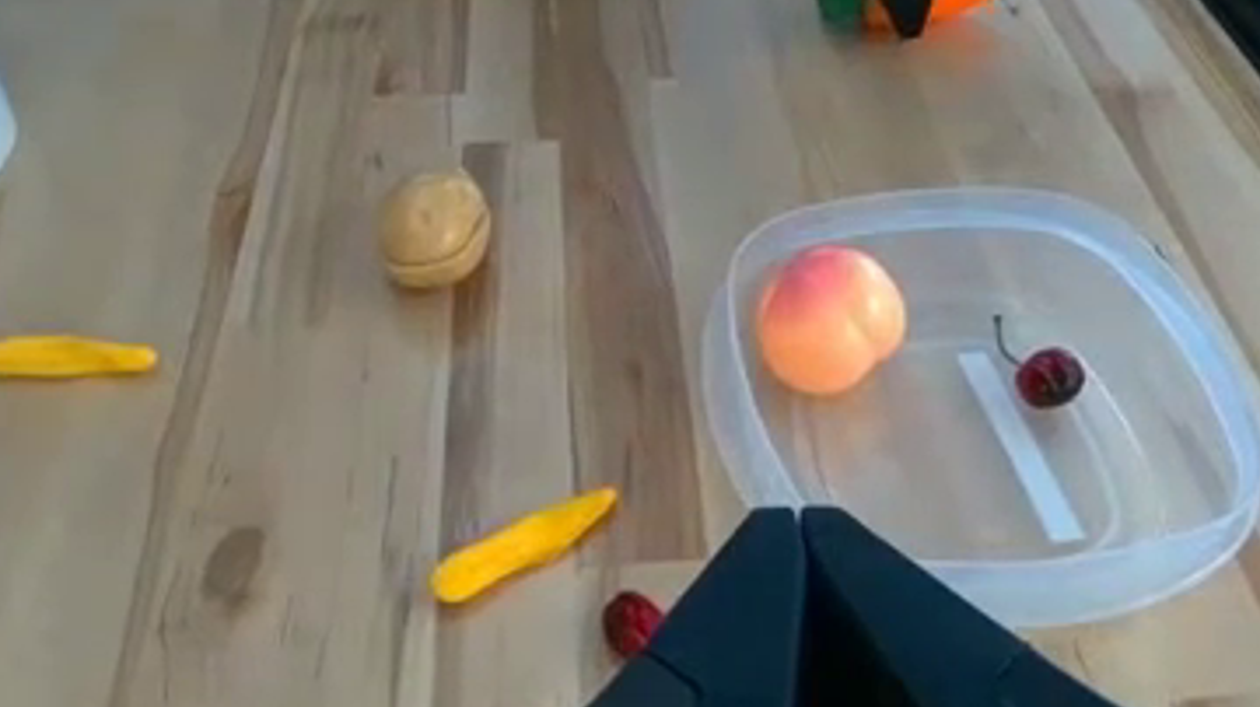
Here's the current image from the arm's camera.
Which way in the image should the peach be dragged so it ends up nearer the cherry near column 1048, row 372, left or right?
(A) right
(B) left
A

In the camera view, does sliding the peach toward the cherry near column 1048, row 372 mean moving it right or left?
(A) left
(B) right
B

